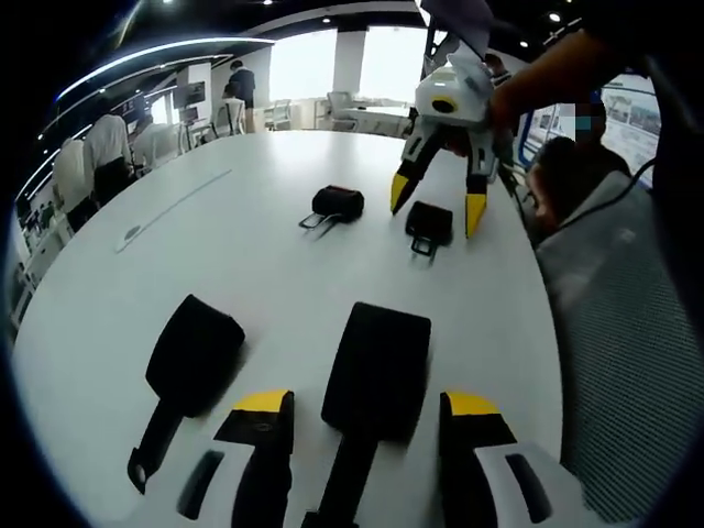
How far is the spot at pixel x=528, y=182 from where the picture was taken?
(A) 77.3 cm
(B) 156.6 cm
(A)
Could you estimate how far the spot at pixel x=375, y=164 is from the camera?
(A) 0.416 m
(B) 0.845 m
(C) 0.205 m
(A)
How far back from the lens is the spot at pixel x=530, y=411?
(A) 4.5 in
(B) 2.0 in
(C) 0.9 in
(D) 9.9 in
(A)
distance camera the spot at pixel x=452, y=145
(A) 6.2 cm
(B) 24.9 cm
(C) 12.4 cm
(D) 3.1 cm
(B)
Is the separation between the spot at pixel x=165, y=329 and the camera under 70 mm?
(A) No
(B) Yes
(A)
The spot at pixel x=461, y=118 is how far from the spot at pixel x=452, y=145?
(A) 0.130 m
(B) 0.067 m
(B)
